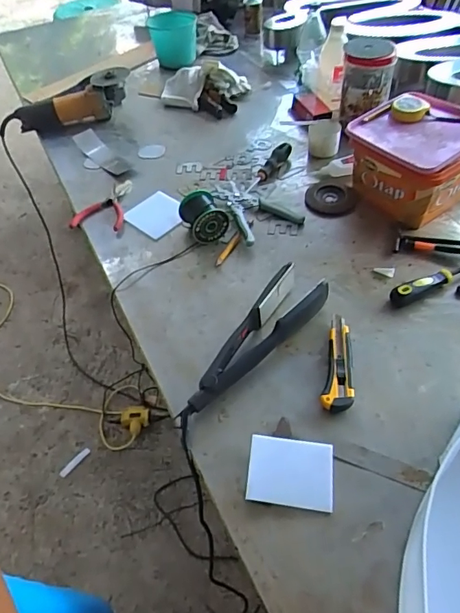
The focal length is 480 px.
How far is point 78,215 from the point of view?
94.7cm

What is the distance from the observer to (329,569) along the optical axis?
0.523 m

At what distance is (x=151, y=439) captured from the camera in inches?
57.50

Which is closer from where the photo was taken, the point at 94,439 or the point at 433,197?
the point at 433,197

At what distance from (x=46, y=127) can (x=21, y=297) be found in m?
0.895

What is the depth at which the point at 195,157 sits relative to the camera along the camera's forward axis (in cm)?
107.2

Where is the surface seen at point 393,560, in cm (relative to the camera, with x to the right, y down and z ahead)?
(17.9, 27.8, 52.8)

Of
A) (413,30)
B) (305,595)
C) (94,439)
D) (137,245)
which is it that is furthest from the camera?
(94,439)

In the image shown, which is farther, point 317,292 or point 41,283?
point 41,283

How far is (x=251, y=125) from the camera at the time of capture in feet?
3.807

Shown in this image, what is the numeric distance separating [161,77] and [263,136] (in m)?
0.495

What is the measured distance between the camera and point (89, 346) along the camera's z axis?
172.1 centimetres

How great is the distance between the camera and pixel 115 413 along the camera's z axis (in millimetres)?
1502

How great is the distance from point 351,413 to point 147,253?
18.11 inches

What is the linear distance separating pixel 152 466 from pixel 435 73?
1.260 metres

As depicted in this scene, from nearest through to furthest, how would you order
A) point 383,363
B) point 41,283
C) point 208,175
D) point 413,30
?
point 383,363, point 208,175, point 413,30, point 41,283

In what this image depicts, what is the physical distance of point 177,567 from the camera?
1.213 meters

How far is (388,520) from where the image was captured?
1.824 ft

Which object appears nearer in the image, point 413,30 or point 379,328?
point 379,328

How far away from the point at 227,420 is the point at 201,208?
39.3 cm

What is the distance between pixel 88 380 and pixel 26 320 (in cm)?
39.1

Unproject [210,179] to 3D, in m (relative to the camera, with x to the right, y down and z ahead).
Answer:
(-0.041, -0.270, 1.022)

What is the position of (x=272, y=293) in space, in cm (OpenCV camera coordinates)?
(6.5, -1.9, 73.4)
